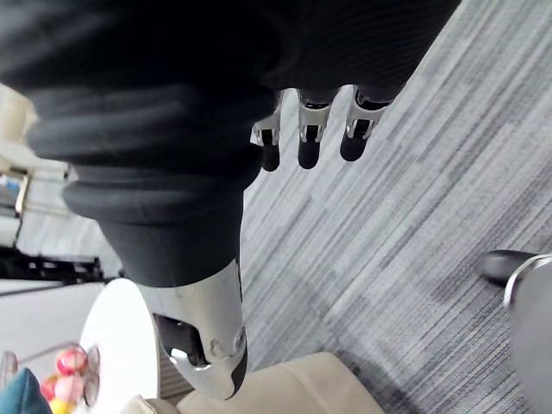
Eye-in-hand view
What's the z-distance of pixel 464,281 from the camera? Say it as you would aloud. Fifty-two centimetres
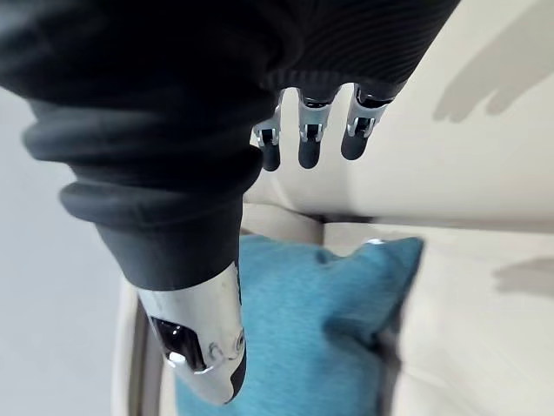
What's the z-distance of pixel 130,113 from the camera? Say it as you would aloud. Four centimetres
